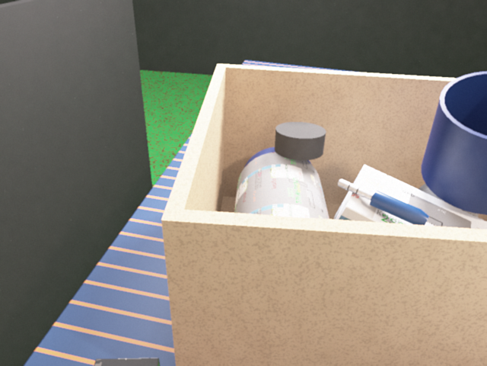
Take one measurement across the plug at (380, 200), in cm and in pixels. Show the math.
Real size ≈ 7.0 cm
Edge pixels: (339, 182), (426, 221)
Apparent size = √((426 - 339)² + (221 - 182)²) = 95 px
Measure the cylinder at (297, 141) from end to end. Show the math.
Real size ≈ 4.6 cm
Edge pixels: (275, 141), (324, 141)
Apparent size = 324 - 275 = 49 px
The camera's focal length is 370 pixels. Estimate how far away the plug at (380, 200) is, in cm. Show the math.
Depth = focal length · real size / apparent size = 370 · 7.0 / 95 = 27.3 cm
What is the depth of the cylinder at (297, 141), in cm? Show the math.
Depth = focal length · real size / apparent size = 370 · 4.6 / 49 = 34.7 cm
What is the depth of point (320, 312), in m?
0.216
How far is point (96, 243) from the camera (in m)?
1.000
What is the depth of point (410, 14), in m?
2.693
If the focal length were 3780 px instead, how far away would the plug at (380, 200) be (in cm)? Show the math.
Depth = focal length · real size / apparent size = 3780 · 7.0 / 95 = 278.5 cm
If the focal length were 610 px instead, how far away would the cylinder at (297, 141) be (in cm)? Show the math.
Depth = focal length · real size / apparent size = 610 · 4.6 / 49 = 57.3 cm
